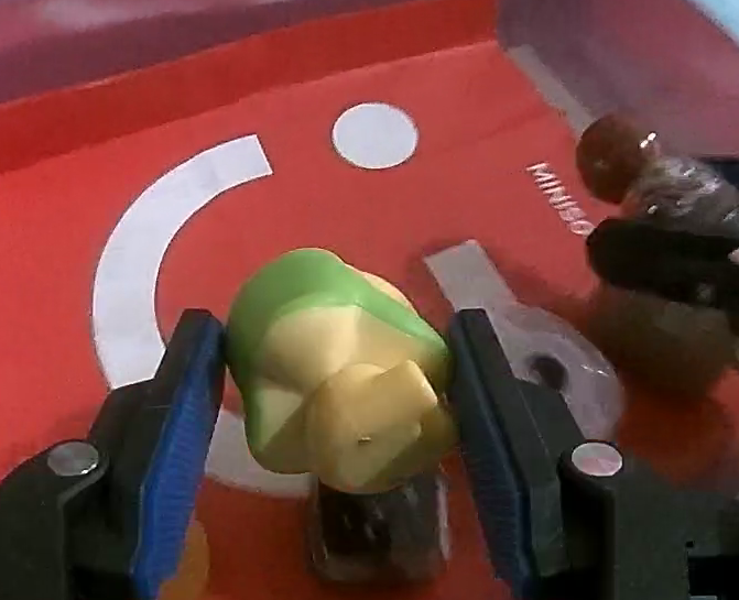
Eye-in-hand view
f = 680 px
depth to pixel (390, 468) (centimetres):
10.6
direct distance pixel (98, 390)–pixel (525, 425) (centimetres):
14.6
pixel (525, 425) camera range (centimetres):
8.8
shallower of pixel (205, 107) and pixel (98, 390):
pixel (98, 390)
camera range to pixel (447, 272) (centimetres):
23.1
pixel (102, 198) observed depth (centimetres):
22.7
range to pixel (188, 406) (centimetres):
9.5
